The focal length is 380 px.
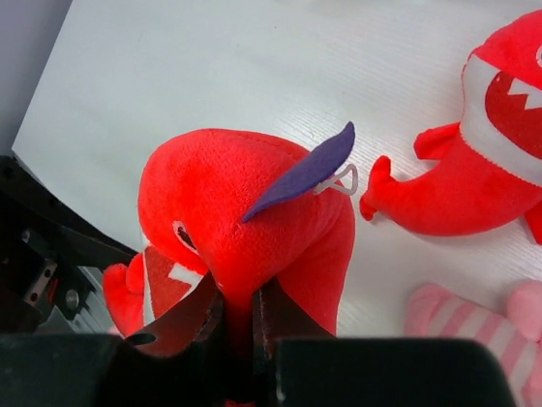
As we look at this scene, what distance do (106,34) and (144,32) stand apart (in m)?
0.087

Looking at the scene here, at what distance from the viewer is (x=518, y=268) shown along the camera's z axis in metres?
0.310

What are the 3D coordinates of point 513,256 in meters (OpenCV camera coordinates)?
(0.196, 0.043, 0.313)

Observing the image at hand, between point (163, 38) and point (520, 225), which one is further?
point (163, 38)

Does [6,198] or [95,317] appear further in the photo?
[95,317]

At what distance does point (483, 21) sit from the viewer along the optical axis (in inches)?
13.59

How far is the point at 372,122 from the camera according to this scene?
381 mm

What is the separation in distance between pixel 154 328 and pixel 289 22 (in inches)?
17.01

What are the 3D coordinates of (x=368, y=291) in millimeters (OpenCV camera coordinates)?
(92, 83, 364)

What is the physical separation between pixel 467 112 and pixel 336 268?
0.673 feet

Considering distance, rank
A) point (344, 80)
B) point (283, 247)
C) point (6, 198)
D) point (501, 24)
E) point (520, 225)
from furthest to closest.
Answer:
point (344, 80) > point (501, 24) > point (520, 225) > point (6, 198) > point (283, 247)

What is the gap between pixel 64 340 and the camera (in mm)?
33

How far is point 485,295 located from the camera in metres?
0.319

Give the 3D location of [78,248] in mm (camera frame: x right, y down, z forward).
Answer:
(-136, 32, 264)

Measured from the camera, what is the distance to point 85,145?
592 mm

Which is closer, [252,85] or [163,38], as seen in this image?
[252,85]

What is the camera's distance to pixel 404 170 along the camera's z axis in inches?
14.25

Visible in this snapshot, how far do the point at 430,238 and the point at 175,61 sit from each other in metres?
0.392

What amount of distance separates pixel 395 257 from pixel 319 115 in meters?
0.164

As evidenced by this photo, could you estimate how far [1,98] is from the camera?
0.677m

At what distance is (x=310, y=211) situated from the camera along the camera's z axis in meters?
0.122

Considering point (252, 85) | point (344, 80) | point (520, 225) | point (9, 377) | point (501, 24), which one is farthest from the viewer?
point (252, 85)

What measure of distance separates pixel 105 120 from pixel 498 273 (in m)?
0.541
